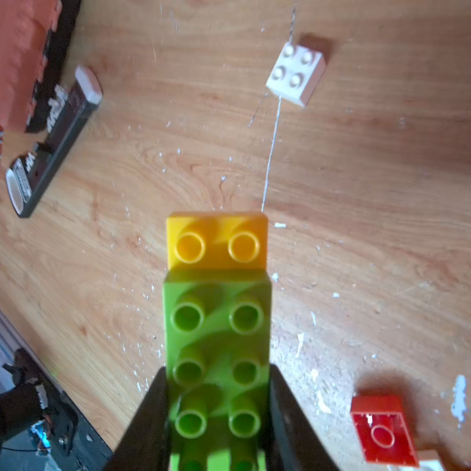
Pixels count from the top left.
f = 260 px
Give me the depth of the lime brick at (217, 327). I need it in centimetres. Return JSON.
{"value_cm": 7.5}

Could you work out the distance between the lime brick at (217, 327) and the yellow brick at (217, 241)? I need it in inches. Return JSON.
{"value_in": 0.9}

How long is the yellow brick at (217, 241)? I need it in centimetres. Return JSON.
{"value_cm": 2.9}

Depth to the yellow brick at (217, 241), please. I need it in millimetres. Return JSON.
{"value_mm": 77}

